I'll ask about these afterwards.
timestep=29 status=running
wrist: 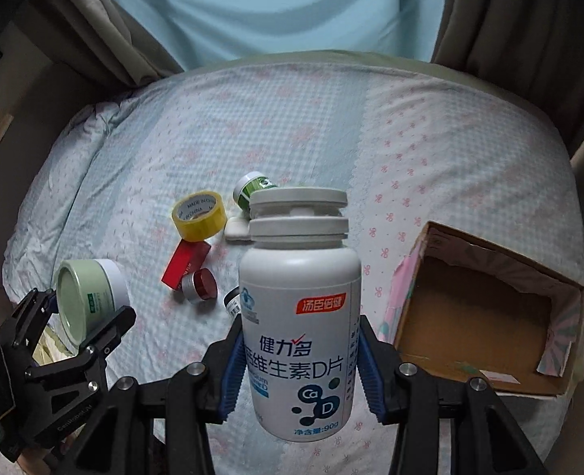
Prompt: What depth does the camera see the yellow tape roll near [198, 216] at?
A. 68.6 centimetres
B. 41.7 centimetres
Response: B

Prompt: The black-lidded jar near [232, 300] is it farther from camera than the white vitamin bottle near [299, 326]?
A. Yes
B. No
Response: A

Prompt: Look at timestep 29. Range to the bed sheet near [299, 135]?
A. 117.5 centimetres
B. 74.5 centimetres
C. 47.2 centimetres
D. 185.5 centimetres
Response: C

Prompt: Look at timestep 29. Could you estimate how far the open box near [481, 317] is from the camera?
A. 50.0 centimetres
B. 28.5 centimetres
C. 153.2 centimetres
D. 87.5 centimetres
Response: B

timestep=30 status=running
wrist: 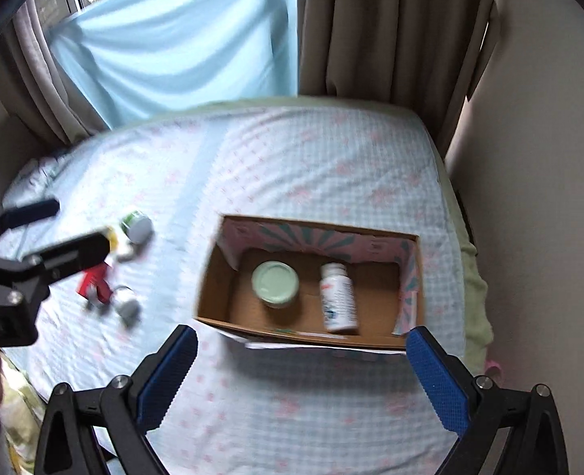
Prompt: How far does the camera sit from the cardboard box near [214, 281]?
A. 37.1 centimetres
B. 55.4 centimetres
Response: A

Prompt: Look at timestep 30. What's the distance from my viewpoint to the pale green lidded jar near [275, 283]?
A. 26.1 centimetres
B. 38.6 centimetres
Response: B

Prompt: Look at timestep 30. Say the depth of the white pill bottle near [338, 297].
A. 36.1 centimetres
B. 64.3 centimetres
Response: A

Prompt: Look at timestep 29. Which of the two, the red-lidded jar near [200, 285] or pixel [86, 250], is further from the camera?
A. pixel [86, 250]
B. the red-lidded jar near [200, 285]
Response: A

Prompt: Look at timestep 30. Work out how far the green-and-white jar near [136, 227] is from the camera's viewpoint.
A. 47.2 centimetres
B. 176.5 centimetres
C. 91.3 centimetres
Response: A

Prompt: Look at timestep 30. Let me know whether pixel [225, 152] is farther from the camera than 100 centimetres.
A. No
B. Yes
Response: A

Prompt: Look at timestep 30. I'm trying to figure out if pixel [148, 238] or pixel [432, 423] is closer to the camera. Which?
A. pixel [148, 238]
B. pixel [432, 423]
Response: B

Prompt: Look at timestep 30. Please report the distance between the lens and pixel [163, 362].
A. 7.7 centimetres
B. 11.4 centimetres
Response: A

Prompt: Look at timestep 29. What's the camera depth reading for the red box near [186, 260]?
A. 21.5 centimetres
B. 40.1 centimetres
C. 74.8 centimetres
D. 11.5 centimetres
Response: B

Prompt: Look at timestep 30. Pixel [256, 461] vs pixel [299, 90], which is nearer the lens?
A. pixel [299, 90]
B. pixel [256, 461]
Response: B

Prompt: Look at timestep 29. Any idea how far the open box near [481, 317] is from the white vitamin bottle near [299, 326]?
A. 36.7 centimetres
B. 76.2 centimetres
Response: A

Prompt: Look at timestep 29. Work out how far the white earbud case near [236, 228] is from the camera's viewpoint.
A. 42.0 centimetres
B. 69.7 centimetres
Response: A

